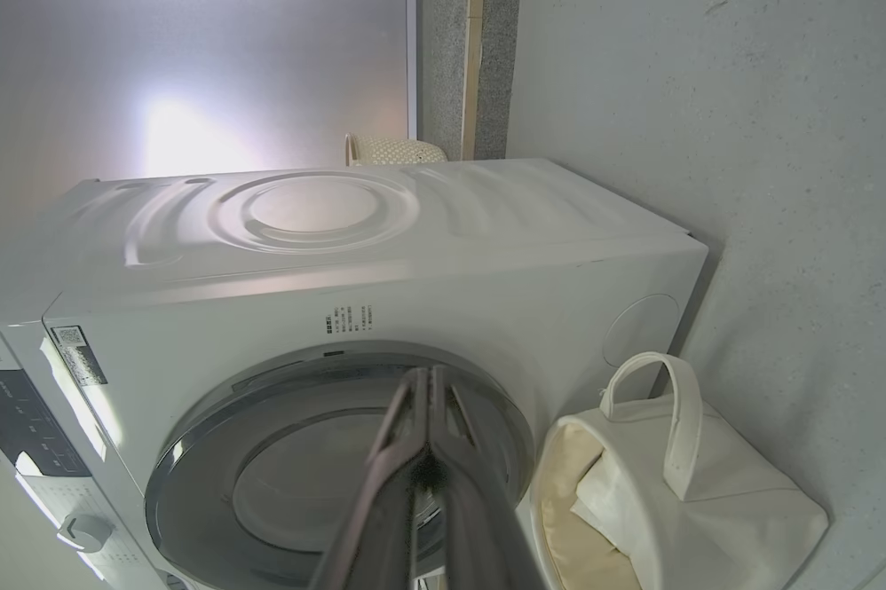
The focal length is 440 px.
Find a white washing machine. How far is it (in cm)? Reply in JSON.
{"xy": [170, 347], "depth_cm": 36.9}
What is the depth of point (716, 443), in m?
0.44
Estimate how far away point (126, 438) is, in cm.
40.9
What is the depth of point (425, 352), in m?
0.43
